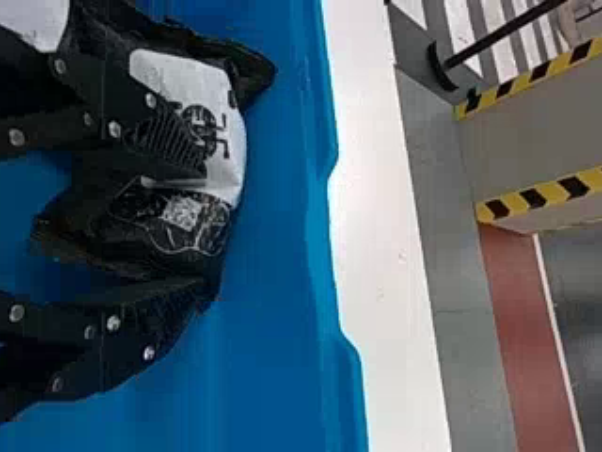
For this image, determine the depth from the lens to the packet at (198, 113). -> 19cm
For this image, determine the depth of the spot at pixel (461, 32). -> 269cm
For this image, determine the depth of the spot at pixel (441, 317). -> 165cm
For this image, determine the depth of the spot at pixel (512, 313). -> 208cm
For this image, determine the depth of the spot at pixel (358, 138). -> 33cm
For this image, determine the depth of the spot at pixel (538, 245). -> 259cm
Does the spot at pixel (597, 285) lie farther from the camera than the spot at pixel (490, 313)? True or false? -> true
